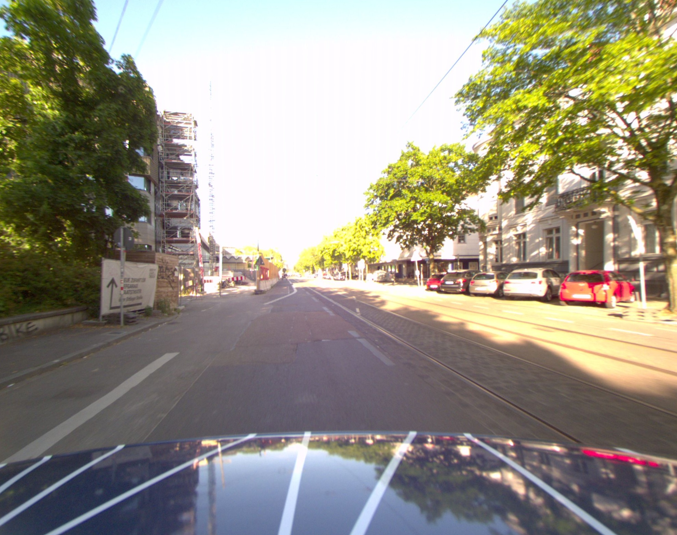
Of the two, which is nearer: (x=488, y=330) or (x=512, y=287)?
(x=488, y=330)

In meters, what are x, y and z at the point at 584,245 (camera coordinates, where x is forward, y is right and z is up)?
(20.10, 14.44, 1.26)

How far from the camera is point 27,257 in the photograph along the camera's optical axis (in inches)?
321

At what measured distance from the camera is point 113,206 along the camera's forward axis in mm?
10928

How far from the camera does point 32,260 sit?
7774 millimetres

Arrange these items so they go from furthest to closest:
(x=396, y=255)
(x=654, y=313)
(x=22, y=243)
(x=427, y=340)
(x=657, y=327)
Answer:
(x=396, y=255) > (x=654, y=313) > (x=657, y=327) > (x=22, y=243) > (x=427, y=340)

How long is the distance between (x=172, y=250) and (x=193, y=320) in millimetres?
32079

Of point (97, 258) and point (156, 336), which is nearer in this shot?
point (156, 336)

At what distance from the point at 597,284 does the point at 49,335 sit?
18648 mm

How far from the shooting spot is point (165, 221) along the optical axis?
3211cm

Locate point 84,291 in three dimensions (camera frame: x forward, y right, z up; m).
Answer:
(9.15, -8.14, -0.79)

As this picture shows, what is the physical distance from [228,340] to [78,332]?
4.44m

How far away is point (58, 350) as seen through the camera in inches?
252

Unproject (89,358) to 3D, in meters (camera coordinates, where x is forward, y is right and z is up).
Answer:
(6.12, -5.37, -1.95)

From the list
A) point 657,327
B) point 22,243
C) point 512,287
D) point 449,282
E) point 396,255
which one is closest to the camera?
point 22,243

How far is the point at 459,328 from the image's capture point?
9.62 metres

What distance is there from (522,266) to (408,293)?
8.28 meters

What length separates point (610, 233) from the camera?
1818 cm

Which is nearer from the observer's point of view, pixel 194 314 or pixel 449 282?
pixel 194 314

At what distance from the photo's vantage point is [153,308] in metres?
12.0

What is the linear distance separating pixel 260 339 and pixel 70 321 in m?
5.73

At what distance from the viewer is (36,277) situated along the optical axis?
7.94 meters

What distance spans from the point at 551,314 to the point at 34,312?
1803 centimetres
